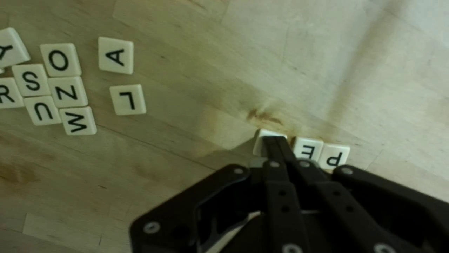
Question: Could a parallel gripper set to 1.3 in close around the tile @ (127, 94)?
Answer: Yes

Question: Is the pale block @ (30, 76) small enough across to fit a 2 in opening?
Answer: Yes

